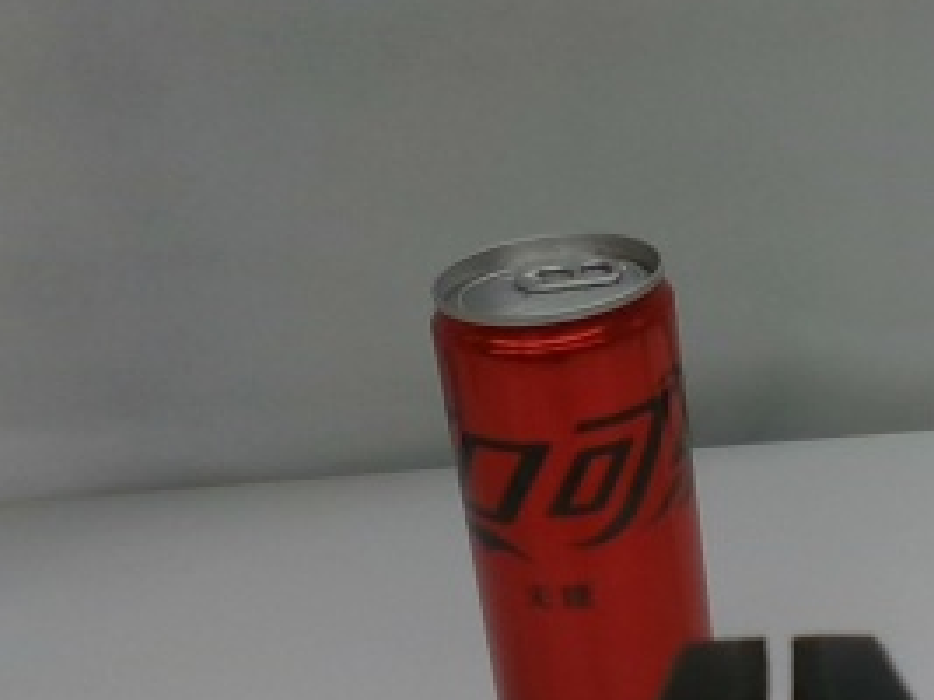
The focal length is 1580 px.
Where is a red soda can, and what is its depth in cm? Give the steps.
Position in the image: (554, 320)
Edges: (473, 549), (694, 513)
Apparent size = √((694 − 473)² + (549 − 513)²) = 224 px
True size ≈ 5.2 cm
Distance from the camera = focal length × true size / apparent size = 1580 × 5.2 / 224 = 36.7 cm
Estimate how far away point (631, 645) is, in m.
0.370
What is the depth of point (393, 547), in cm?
55.3
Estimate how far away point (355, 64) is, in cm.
56.6
